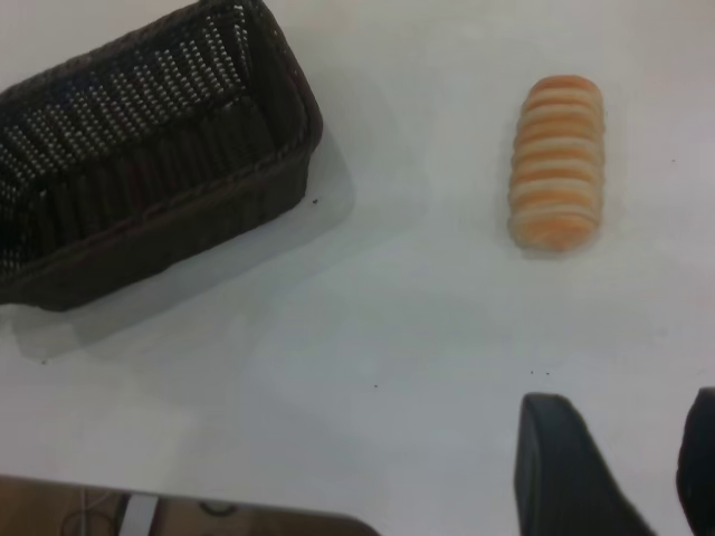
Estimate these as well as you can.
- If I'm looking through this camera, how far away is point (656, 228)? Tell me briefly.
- Roughly 475 millimeters.
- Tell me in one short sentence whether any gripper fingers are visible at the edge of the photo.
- Yes, dark gripper fingers are visible at the bottom right.
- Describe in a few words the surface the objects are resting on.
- A white tabletop
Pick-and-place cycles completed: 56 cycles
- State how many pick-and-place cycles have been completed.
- 56 cycles
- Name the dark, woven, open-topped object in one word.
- Basket
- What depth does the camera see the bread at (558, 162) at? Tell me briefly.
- Depth: 476 millimeters.
